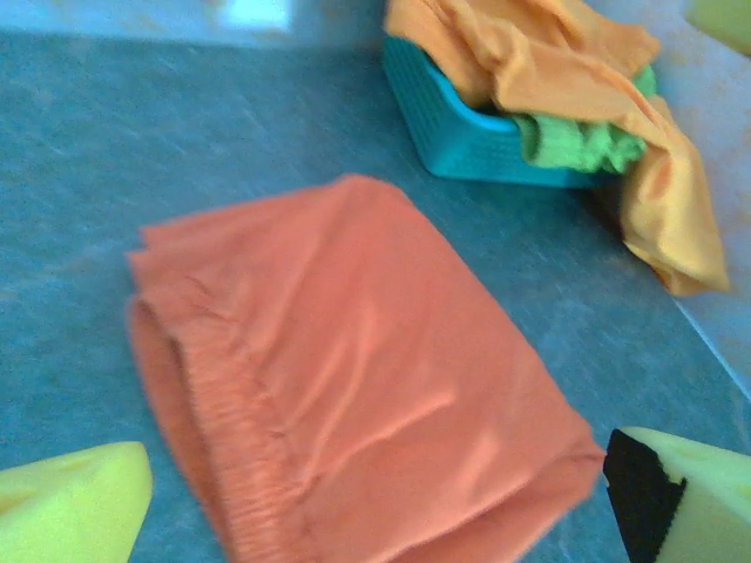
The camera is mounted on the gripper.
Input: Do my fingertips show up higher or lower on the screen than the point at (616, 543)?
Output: Higher
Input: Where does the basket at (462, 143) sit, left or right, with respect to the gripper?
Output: Right
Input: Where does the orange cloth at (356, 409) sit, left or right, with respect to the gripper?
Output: Left
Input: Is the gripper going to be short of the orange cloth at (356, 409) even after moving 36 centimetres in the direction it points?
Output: No
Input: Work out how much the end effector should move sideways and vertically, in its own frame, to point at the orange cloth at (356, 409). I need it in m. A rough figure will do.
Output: 0.01 metres left / 0.12 metres down
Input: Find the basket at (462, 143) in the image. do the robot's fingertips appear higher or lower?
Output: Lower
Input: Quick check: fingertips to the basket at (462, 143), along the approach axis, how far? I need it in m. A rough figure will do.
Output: About 0.39 metres
